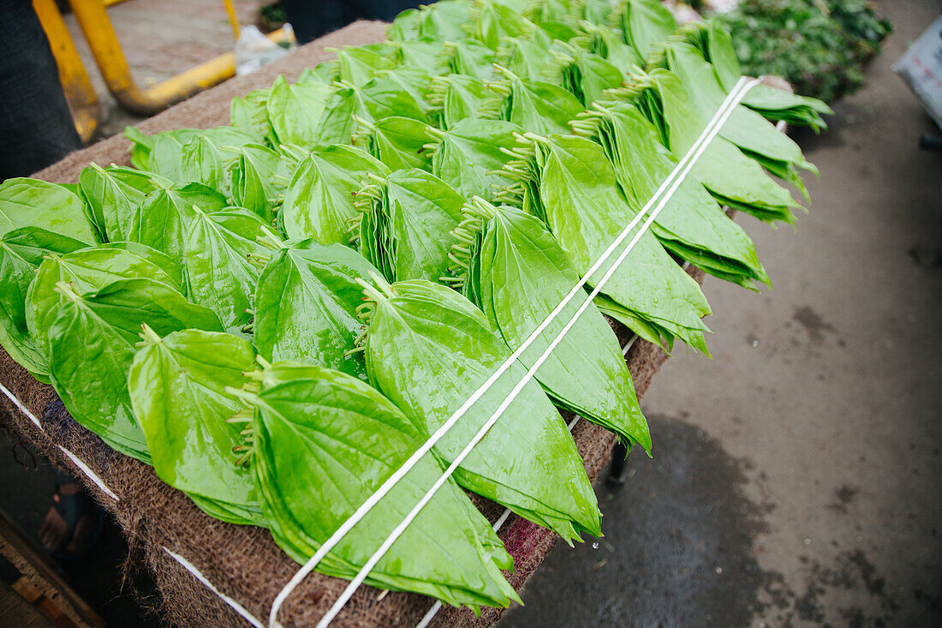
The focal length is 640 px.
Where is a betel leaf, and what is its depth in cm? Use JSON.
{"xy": [355, 476], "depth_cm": 30.5}
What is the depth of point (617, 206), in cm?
43.5
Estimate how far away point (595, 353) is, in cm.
38.6
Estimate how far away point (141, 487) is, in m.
0.343
